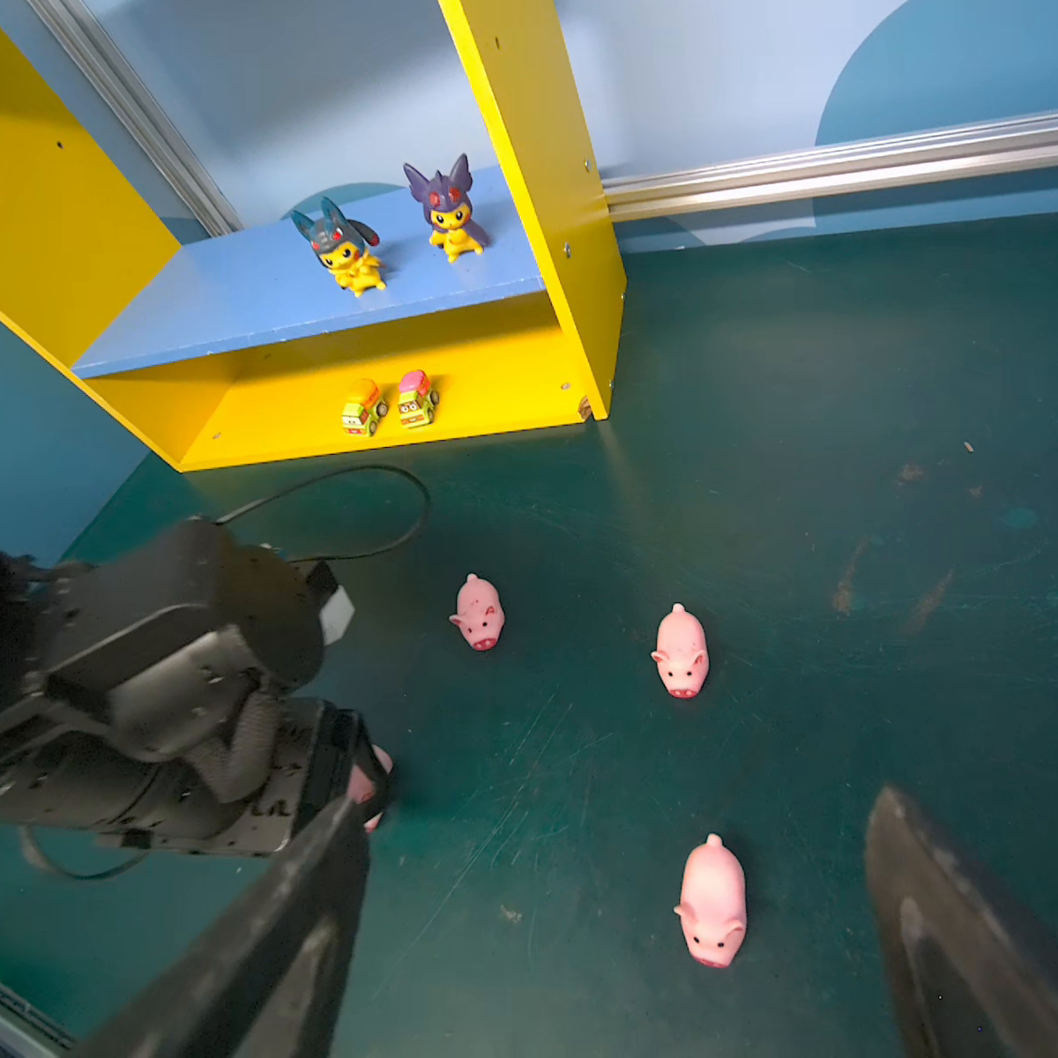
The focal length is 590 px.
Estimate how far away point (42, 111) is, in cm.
55.8
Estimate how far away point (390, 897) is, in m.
0.351
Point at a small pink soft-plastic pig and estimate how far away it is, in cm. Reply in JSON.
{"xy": [711, 912], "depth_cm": 28.6}
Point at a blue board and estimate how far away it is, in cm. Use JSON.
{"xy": [241, 292], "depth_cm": 56.6}
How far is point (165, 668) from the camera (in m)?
0.215
